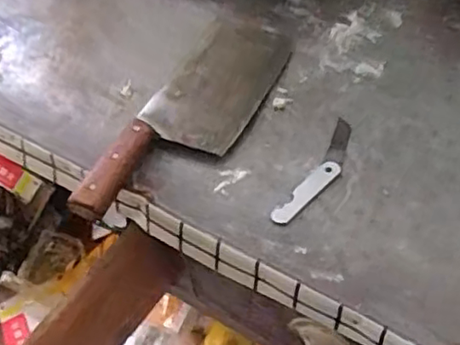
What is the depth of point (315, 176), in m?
0.590
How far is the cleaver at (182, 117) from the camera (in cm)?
62.9
